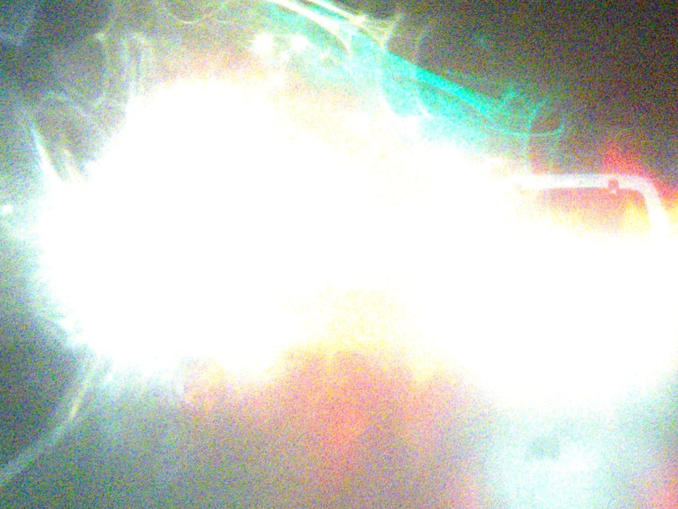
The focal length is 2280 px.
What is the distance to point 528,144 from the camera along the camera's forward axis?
1632 centimetres

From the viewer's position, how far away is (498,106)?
1630 centimetres

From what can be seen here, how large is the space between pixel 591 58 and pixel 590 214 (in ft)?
3.62

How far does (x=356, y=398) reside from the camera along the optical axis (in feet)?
53.8

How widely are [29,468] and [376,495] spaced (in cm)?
314

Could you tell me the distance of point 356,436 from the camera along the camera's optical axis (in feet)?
53.3

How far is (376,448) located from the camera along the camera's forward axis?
51.7 feet

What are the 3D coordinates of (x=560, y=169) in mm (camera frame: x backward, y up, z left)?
(-16358, 607, -1600)

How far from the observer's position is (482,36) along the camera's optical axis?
53.2 feet

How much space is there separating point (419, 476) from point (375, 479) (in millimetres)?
321

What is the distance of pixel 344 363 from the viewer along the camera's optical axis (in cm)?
1629

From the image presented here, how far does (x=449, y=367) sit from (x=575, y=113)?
2030 millimetres

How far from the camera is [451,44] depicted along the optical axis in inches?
639

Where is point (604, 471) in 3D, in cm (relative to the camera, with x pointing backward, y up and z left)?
(-1616, -153, -189)

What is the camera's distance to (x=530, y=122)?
16.3 metres

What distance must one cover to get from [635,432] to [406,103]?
2.85 m

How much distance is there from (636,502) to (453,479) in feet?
4.33

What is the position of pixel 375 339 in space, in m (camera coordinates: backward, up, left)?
(-16.28, -0.61, -0.26)
